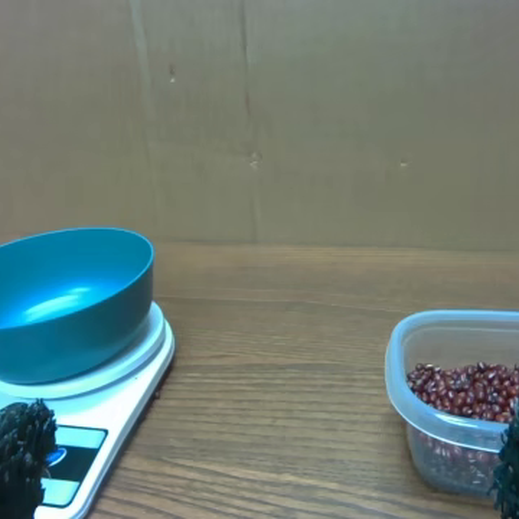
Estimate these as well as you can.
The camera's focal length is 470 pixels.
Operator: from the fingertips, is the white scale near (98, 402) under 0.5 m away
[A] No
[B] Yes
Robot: B
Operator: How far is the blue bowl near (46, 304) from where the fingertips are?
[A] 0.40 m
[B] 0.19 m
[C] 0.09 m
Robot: A
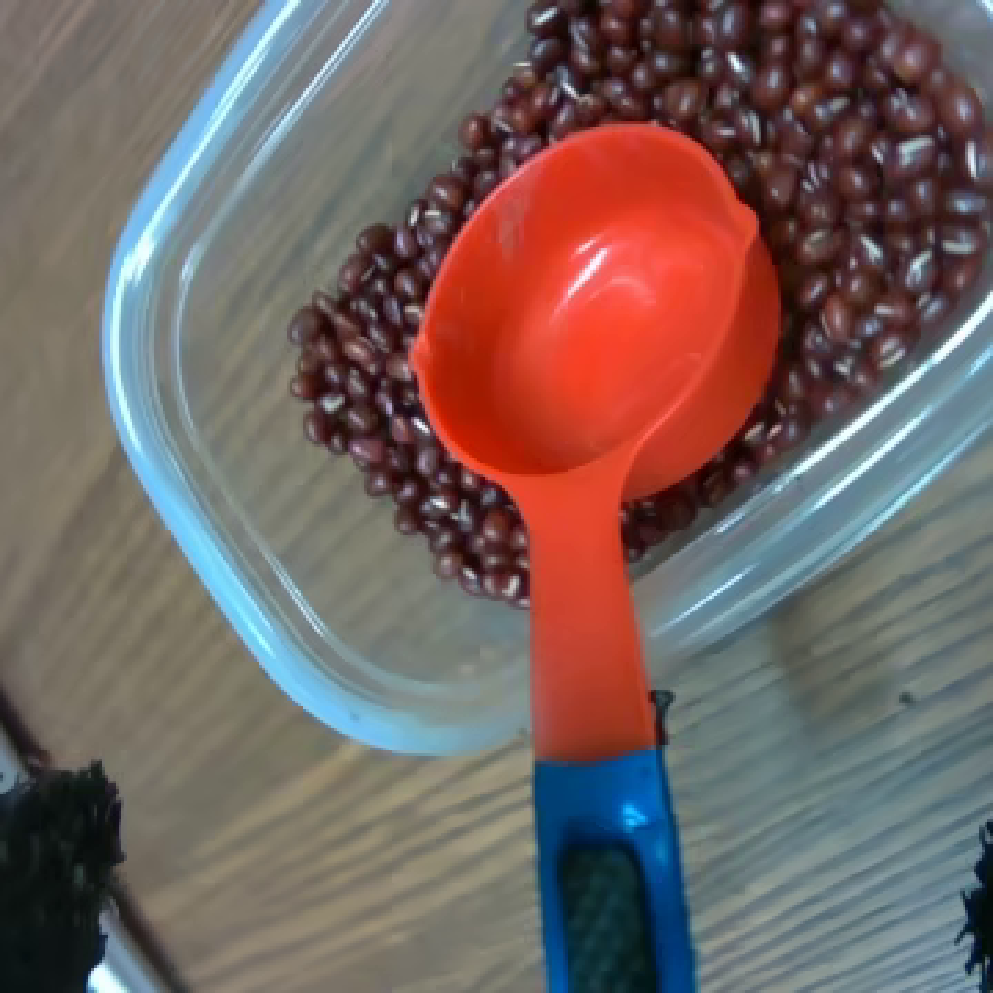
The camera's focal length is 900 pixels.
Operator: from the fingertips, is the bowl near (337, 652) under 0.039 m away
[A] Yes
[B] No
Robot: B
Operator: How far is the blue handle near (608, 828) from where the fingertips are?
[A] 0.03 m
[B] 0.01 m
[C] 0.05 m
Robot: A
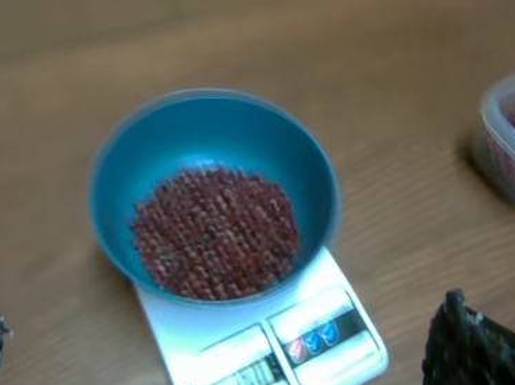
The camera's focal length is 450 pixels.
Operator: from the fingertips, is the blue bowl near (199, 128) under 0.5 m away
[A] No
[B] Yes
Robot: B
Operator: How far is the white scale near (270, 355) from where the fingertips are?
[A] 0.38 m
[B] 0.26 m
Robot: B
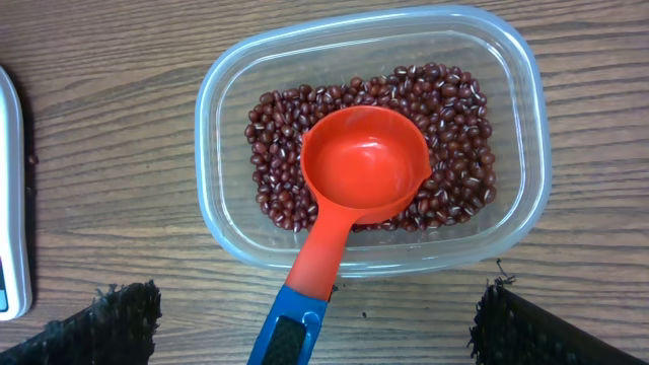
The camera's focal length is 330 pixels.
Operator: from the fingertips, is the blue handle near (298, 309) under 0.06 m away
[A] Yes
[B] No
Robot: A
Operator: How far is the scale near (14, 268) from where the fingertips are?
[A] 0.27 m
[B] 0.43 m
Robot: A
